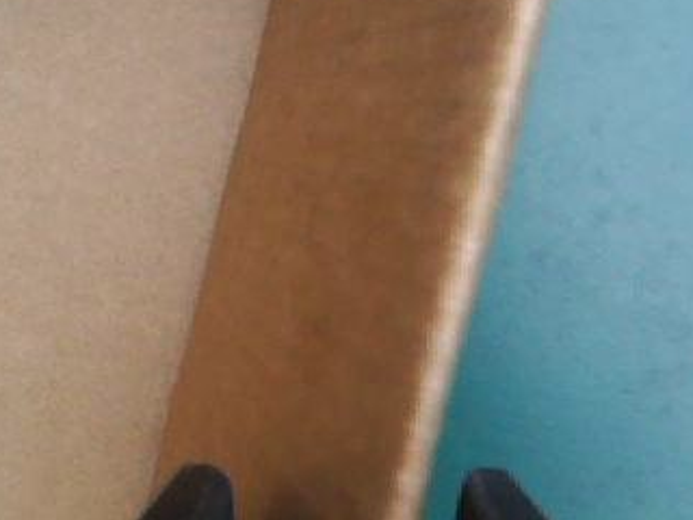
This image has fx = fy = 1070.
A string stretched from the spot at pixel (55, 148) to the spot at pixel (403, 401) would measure 0.13 meters.
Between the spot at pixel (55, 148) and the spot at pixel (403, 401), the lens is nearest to the spot at pixel (403, 401).
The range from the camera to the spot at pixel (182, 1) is 0.20 meters.
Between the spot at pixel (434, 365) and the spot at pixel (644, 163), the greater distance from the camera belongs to the spot at pixel (644, 163).
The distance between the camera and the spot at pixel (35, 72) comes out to 0.20 meters.
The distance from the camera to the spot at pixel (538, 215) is 0.20 meters.
